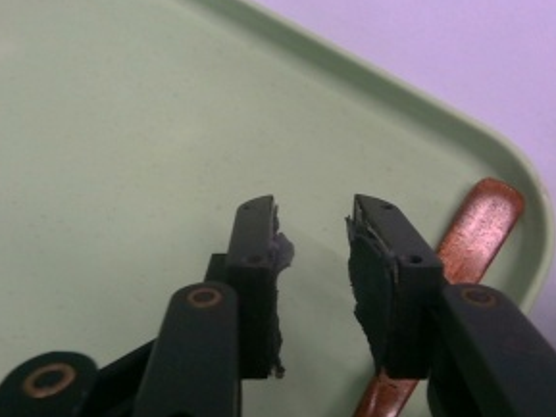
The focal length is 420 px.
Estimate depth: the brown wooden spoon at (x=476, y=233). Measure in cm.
Its depth is about 13.0cm.
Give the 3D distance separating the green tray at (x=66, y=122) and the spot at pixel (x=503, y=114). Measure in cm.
~15.8cm
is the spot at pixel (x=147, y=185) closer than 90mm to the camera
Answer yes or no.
No.
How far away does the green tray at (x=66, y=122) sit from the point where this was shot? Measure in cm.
It's about 15.2cm away.
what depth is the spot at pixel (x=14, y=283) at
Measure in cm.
Maybe 13.7cm.
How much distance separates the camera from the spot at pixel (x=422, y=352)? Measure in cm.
About 7.0cm.
